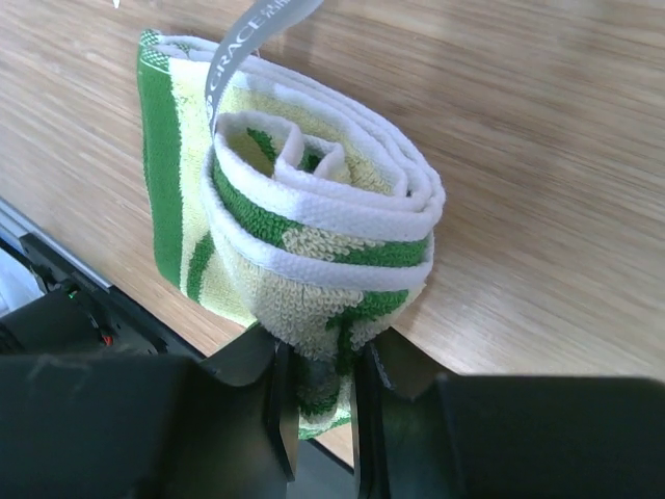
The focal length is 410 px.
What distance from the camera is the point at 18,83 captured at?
259 millimetres

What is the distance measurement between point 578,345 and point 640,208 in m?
0.049

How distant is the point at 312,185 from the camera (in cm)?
8.4

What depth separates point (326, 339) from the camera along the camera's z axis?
0.299 ft

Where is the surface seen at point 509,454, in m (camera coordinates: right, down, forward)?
(0.013, 0.015, 0.030)

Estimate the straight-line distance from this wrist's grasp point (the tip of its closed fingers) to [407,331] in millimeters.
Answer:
40

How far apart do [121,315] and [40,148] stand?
0.138m

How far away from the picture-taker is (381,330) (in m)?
0.093

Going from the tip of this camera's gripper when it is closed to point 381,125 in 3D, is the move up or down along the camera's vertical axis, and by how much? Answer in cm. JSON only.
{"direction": "up", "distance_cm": 5.4}

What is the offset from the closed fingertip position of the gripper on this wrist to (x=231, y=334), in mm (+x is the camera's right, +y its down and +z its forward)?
(-62, 36, 107)

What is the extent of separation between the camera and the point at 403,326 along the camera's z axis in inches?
6.57

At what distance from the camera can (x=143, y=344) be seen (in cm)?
32.6

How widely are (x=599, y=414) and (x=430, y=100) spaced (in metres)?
0.102

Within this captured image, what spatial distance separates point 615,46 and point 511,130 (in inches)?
1.09

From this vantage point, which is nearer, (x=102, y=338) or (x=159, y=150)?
(x=159, y=150)

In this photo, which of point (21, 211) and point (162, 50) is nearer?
point (162, 50)

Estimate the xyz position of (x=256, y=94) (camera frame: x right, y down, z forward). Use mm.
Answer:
(-23, -46, 121)

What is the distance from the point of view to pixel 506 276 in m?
0.130

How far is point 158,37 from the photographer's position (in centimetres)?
14.3

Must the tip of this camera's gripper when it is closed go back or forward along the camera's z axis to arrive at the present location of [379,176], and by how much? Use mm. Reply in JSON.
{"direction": "back", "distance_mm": 49}

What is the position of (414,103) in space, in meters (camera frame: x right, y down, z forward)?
(0.024, -0.043, 0.120)

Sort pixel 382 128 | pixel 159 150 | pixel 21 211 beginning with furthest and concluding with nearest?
pixel 21 211 → pixel 159 150 → pixel 382 128

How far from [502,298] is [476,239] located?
2.3 cm

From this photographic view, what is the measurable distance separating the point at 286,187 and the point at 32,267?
404 mm

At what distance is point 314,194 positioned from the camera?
8.2 centimetres

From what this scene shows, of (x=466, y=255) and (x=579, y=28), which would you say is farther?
(x=466, y=255)

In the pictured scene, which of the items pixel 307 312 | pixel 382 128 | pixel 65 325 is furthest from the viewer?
pixel 65 325
